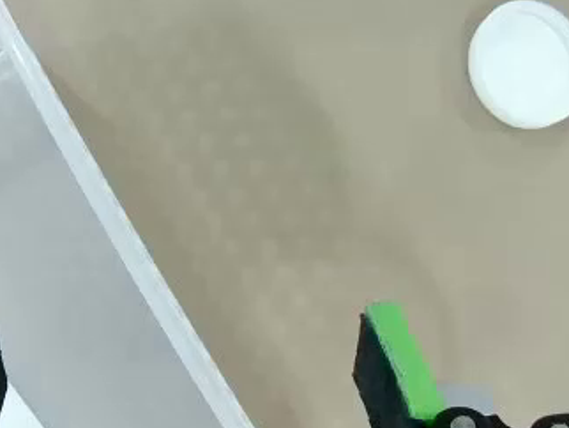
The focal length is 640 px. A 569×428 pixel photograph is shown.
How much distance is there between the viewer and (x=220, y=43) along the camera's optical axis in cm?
25.0

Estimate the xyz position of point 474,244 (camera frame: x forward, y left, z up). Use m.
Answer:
(0.256, -0.078, -0.014)

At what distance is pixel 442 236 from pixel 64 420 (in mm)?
170

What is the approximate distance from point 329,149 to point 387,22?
0.059m

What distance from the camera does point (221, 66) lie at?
250 mm

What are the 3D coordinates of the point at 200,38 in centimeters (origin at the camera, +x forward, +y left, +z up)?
(25.0, 3.3, 7.1)

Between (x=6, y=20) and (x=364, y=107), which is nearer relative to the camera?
(x=6, y=20)

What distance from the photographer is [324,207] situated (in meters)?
0.252

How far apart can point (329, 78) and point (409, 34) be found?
0.129ft

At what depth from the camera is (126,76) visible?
0.813ft

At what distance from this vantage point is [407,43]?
0.838 ft

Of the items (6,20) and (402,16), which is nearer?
(6,20)

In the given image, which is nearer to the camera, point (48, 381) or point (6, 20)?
point (6, 20)

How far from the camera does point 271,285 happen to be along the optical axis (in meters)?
0.250

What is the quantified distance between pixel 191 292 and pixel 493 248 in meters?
0.124

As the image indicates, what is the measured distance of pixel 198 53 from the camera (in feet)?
0.819

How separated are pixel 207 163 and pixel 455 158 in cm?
10.1

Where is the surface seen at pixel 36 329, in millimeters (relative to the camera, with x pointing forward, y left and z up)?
(242, 99, -49)

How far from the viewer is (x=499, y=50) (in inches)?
9.92

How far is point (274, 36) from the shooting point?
0.252m

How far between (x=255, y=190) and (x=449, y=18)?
11.0 centimetres
